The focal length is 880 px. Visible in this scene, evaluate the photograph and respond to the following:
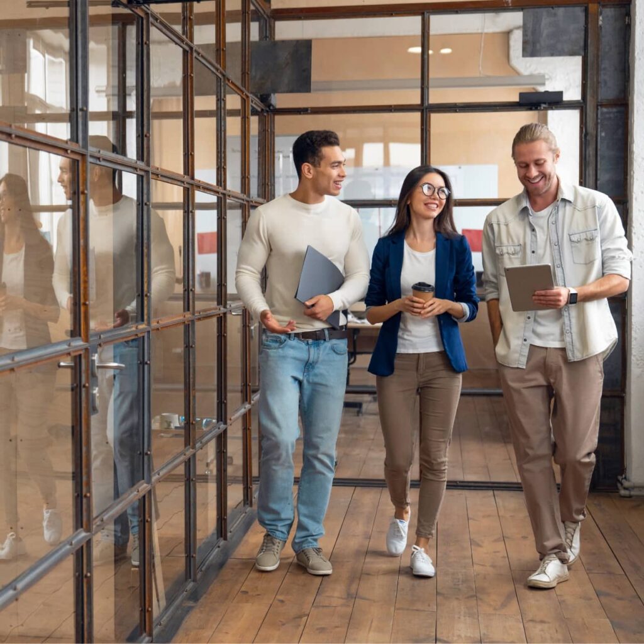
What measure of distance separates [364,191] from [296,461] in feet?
5.32

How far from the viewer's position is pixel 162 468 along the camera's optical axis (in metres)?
2.63

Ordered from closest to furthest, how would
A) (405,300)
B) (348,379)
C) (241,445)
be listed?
(405,300), (241,445), (348,379)

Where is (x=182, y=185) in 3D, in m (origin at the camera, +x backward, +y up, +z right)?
(-2.83, 0.44, -0.45)

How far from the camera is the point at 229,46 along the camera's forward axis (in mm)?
3502

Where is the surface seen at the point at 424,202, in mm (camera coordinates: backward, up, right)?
(-3119, 424, 361)

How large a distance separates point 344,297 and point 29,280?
62.2 inches

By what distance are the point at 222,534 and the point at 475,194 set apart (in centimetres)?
213

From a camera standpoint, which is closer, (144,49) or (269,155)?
(144,49)

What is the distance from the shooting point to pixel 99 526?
2107 mm

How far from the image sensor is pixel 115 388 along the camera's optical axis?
88.6 inches

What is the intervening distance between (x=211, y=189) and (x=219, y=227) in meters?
0.19

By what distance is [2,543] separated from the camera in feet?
5.30

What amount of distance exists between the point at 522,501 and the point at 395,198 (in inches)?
64.3

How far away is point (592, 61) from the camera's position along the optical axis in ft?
14.1

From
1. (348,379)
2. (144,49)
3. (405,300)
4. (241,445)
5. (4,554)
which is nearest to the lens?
(4,554)

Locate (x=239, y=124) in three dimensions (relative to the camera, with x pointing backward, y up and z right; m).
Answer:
(-3.75, 0.84, -0.35)

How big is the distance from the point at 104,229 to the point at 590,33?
3051 mm

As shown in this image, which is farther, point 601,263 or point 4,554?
point 601,263

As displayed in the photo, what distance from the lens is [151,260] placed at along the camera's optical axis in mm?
2527

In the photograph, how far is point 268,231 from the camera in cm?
319

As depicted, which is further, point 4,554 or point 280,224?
point 280,224

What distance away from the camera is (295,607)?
9.68 feet
